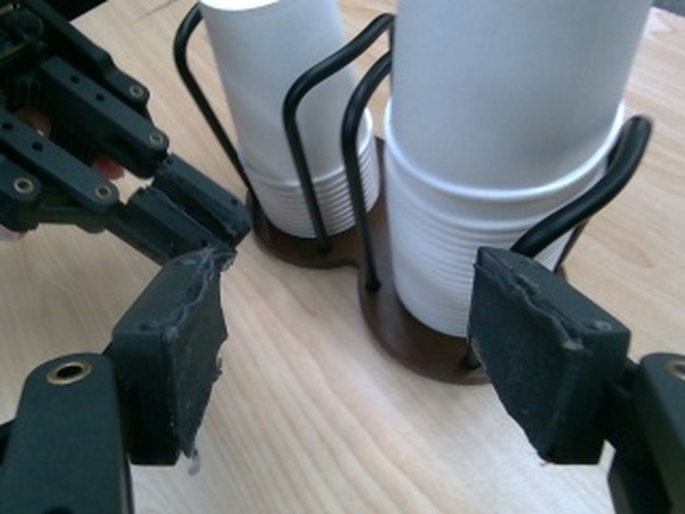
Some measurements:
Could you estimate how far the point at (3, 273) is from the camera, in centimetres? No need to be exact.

Maybe 32 cm.

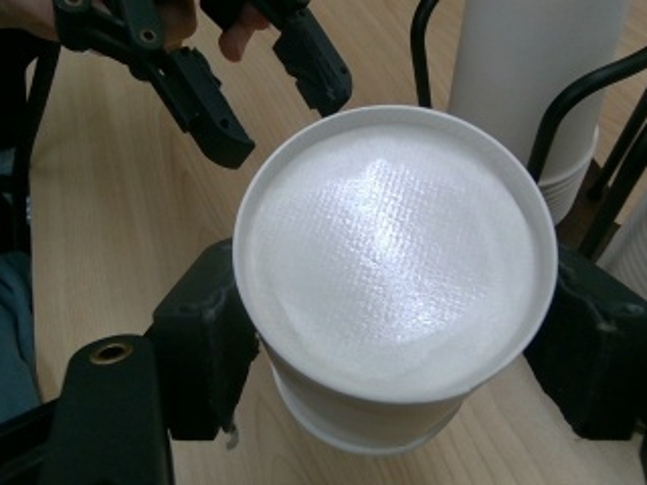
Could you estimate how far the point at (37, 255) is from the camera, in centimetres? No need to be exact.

Maybe 33 cm.

